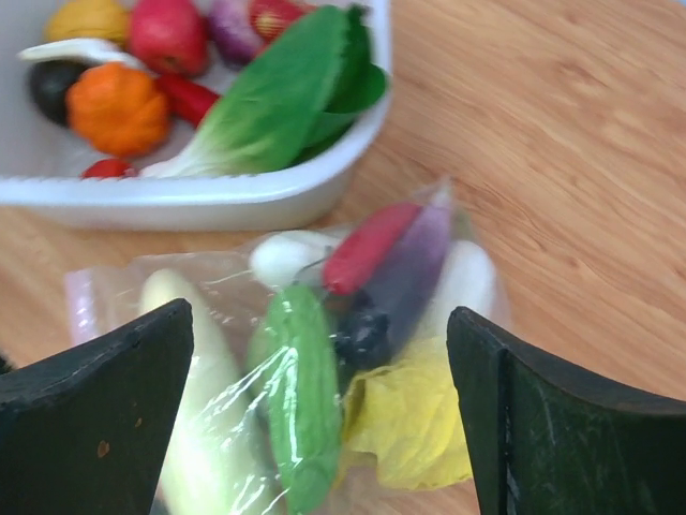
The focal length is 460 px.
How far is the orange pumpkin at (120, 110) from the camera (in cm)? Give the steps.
Physical span ≈ 7.8 cm
Edge pixels: (93, 145), (148, 75)
Apparent span = √((148 - 93)² + (145 - 75)²) = 89 px
Depth = focal length × physical span / apparent span = 460 × 7.8 / 89 = 40.3 cm
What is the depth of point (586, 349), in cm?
39.2
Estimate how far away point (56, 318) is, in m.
0.402
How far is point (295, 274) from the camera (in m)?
0.302
